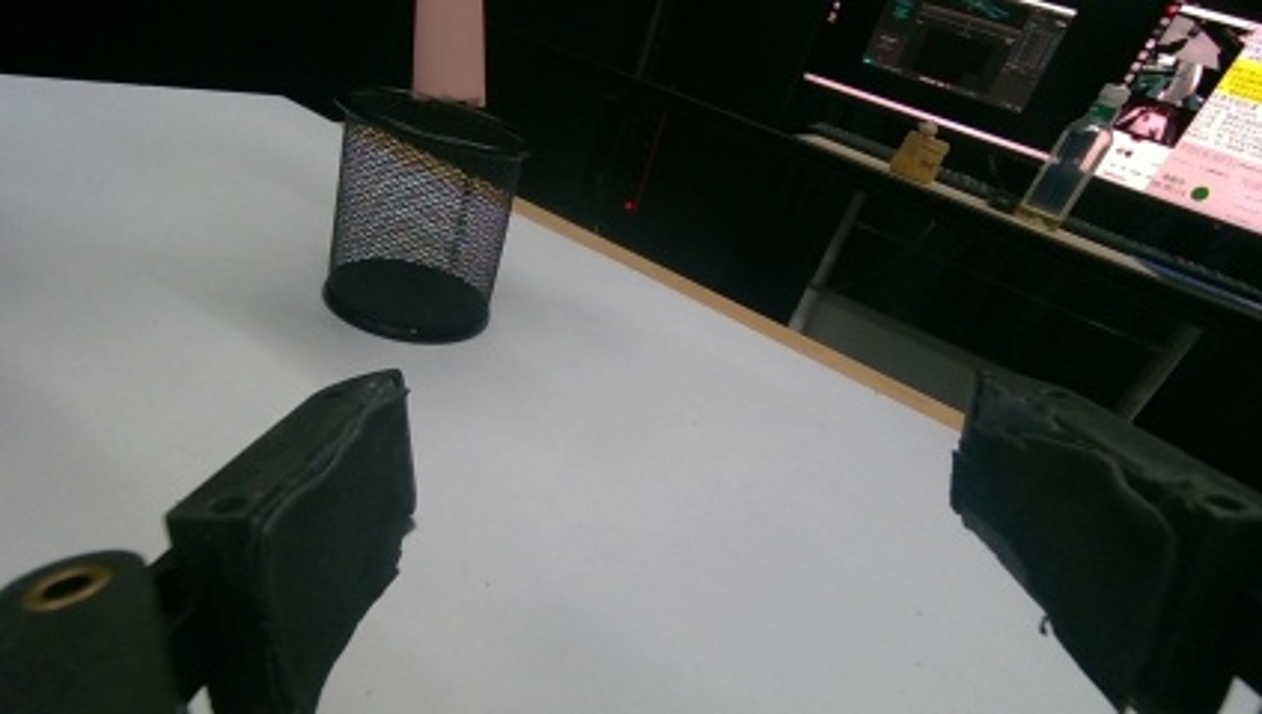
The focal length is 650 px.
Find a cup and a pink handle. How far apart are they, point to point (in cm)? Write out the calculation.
Cup: pixel (418, 224), depth ≈ 28.2 cm
Pink handle: pixel (450, 49), depth ≈ 25.0 cm
Gap across the image ≈ 6.6 cm
Depth gap = 28.2 − 25.0 = 3.2 cm
Total distance = √(gap across the image² + depth gap²) = √(6.6² + 3.2²) = 7.3 cm
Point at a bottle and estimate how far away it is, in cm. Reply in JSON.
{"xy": [1075, 156], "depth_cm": 114.6}
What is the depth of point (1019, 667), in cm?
23.9
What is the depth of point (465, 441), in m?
0.26
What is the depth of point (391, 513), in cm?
8.7
